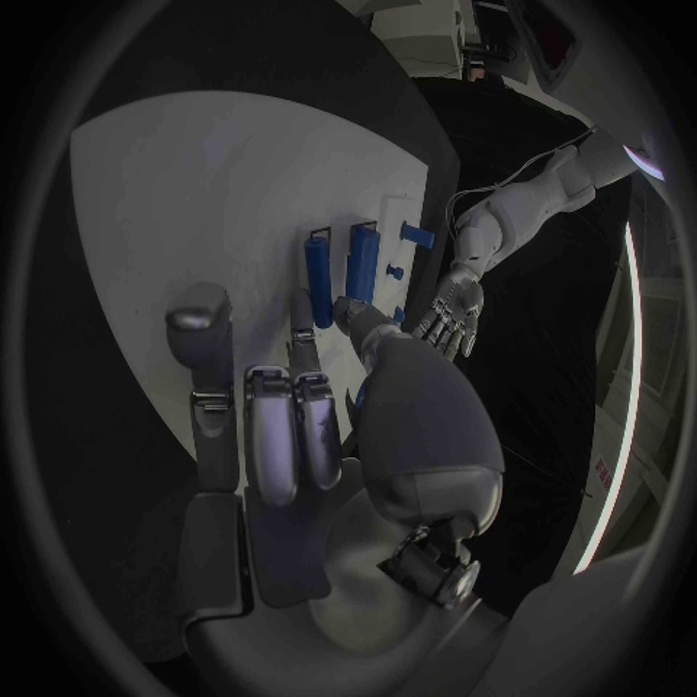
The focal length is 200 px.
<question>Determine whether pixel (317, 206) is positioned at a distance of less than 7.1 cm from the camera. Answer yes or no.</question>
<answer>No</answer>
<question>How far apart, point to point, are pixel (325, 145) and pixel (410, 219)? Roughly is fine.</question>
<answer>19 cm</answer>
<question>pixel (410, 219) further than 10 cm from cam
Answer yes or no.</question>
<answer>Yes</answer>
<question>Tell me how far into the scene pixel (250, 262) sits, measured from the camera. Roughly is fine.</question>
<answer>10 cm</answer>
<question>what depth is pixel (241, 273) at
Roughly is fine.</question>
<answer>10 cm</answer>
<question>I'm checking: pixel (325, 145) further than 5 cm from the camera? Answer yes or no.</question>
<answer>Yes</answer>
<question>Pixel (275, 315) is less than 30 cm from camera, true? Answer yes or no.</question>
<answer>Yes</answer>
